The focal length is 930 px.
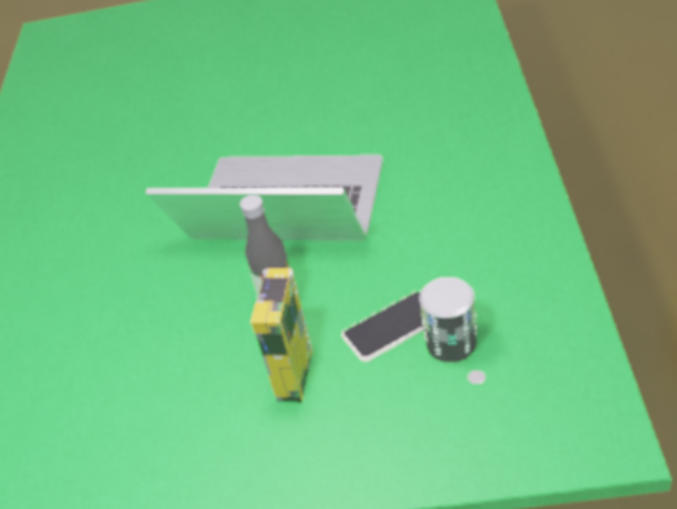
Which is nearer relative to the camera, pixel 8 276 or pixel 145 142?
pixel 8 276

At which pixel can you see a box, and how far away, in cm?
[282,336], 122.4 cm

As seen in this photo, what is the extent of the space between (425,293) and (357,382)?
0.168m

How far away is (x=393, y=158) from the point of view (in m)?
1.690

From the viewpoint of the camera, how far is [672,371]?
2.262 m

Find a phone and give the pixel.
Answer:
[385, 328]

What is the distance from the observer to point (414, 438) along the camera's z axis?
49.60 inches

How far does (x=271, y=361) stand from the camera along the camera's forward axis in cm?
126.6

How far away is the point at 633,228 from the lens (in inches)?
103.03

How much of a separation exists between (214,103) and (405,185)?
500mm

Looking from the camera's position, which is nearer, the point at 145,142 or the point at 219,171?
the point at 219,171

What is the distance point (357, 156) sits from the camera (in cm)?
169.0

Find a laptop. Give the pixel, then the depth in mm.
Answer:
(280, 205), 1428 mm

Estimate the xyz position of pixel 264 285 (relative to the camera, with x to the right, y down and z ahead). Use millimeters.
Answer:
(-101, 42, 1256)

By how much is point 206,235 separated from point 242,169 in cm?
18.2

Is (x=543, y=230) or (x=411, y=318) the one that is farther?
(x=543, y=230)

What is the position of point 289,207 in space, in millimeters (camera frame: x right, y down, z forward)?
(-76, -74, 1432)

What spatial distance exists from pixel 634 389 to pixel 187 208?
2.370ft

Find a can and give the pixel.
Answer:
(448, 319)

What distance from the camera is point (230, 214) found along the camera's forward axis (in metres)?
1.484

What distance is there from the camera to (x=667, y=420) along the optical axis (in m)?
2.169
